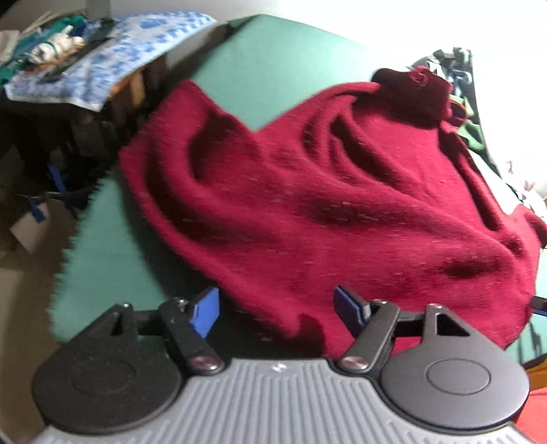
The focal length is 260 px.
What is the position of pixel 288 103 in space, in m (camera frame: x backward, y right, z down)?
(-0.298, 0.008, -0.157)

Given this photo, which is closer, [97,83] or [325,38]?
[97,83]

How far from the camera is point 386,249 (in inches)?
7.25

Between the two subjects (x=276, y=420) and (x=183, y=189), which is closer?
(x=276, y=420)

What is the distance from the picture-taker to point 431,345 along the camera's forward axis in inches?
2.49

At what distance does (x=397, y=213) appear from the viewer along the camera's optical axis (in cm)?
19.6

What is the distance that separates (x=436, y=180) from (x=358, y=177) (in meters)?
0.14

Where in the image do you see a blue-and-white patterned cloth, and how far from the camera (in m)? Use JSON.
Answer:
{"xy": [112, 57], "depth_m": 0.303}

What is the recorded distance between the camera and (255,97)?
29.1 cm

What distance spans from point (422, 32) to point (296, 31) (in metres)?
0.38

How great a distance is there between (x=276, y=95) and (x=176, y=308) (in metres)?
0.29

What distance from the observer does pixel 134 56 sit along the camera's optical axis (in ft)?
1.04

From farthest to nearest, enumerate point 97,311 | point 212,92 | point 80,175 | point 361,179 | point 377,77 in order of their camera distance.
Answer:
point 80,175
point 377,77
point 212,92
point 361,179
point 97,311

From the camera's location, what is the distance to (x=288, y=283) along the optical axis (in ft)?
0.55

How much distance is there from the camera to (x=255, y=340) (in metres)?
0.15

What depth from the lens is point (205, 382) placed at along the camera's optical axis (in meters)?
0.05

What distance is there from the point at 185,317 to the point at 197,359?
28mm

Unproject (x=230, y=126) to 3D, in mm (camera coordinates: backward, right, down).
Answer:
(-217, -47, -92)

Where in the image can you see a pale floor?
(20,300)
